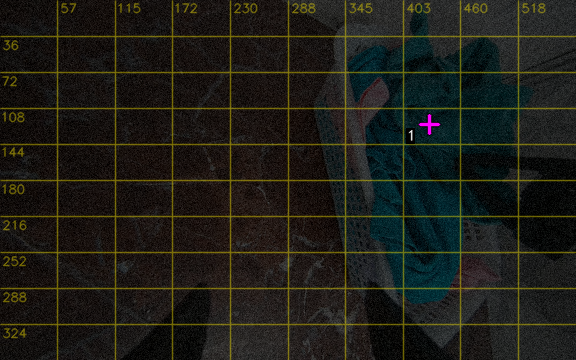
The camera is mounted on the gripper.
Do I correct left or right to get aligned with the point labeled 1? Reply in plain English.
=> right
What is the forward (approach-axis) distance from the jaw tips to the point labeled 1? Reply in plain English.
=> 15.5 cm forward.
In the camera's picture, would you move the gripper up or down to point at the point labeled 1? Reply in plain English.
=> The gripper should go up.
